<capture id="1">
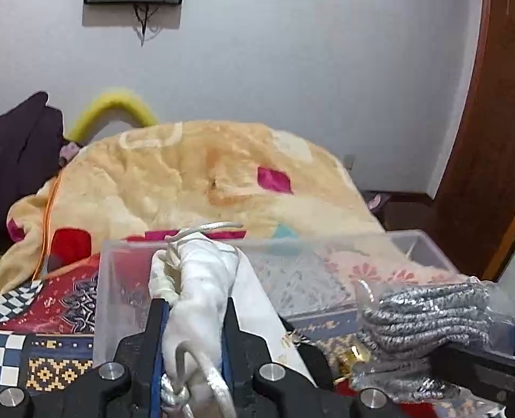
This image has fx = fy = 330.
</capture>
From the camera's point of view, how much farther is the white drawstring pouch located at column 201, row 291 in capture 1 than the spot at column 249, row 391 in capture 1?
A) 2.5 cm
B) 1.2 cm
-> A) 2.5 cm
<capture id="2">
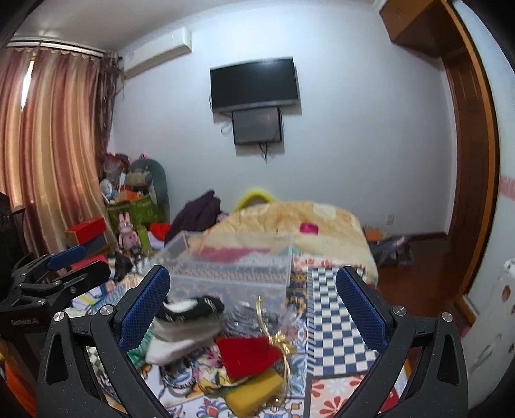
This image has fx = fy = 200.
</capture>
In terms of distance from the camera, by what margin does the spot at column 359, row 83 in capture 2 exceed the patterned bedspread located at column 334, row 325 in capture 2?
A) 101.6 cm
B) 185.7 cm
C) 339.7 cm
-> A) 101.6 cm
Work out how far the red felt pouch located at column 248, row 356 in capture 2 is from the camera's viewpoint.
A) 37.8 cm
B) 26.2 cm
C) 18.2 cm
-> C) 18.2 cm
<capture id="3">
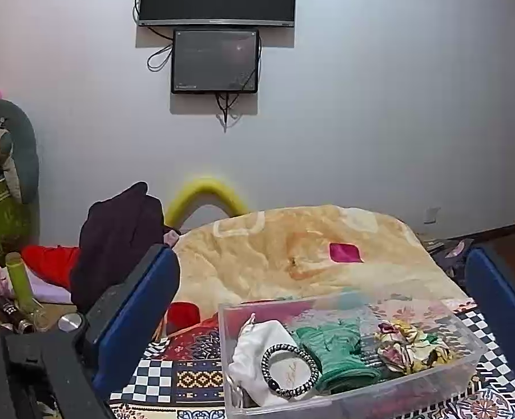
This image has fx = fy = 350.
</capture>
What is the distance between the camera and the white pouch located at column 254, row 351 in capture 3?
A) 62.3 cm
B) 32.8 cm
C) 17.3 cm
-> B) 32.8 cm
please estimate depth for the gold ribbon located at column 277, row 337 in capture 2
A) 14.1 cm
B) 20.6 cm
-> B) 20.6 cm
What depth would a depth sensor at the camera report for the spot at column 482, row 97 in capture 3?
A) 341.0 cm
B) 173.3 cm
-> B) 173.3 cm
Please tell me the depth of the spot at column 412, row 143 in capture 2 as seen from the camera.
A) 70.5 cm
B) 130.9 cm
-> B) 130.9 cm
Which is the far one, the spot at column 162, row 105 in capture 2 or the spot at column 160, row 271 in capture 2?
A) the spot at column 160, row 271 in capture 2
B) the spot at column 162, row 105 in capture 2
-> B) the spot at column 162, row 105 in capture 2
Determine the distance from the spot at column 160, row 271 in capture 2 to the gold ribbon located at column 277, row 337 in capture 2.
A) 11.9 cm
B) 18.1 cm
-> B) 18.1 cm
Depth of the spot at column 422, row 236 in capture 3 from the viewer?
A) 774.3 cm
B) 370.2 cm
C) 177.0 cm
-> C) 177.0 cm
